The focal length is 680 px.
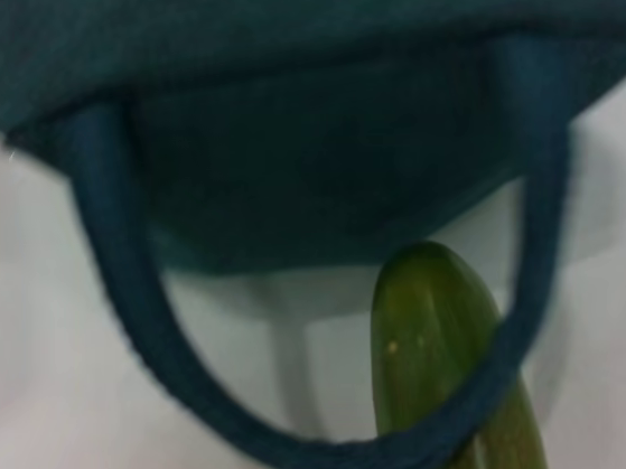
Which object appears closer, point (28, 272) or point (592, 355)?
point (592, 355)

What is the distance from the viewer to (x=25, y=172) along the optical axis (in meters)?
0.394

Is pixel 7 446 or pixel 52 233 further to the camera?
pixel 52 233

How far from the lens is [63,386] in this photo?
0.308m

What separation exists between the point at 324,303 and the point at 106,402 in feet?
0.349

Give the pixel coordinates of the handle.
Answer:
(313,455)

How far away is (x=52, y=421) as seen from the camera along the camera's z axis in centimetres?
29.8

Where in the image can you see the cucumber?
(427, 340)

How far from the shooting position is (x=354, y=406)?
0.283 m

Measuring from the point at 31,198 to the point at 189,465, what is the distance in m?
0.186

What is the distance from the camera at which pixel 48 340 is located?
324 millimetres

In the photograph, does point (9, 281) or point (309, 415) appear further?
point (9, 281)

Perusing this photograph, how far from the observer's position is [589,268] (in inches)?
12.10

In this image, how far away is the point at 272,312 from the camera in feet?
1.021

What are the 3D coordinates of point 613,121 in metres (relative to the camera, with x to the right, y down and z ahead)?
(0.147, -0.055, 0.337)

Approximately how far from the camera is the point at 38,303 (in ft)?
1.109

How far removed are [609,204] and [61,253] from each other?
0.273 meters

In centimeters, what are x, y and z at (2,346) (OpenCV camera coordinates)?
(-14.7, 5.3, 32.3)

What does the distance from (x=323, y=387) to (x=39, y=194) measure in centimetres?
20.4
